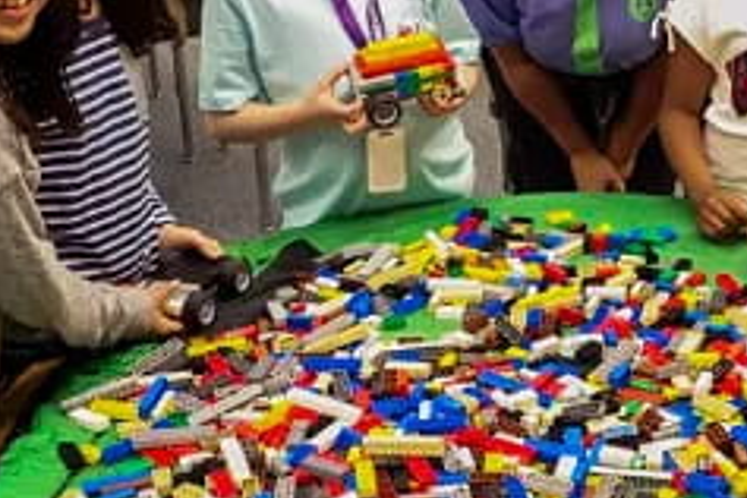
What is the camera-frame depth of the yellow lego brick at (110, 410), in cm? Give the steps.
Edges: (87, 410), (138, 410)
Physical span across the view ≈ 5.9 cm
Apparent span = 138 - 87 = 51 px
Focal length ≈ 1400 px
Depth = focal length × physical span / apparent span = 1400 × 5.9 / 51 = 162.0 cm
